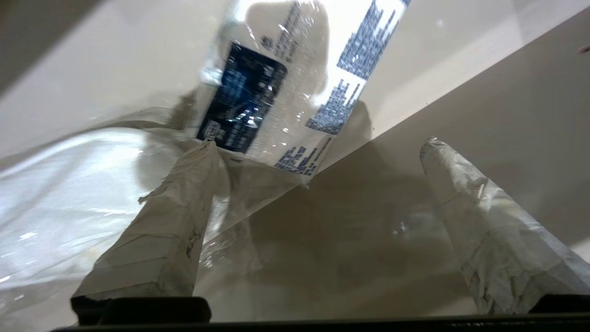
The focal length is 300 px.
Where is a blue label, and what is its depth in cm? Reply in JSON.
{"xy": [255, 74], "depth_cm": 19.1}
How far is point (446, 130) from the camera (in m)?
0.207
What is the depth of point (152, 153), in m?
0.203
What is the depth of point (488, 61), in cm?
21.2
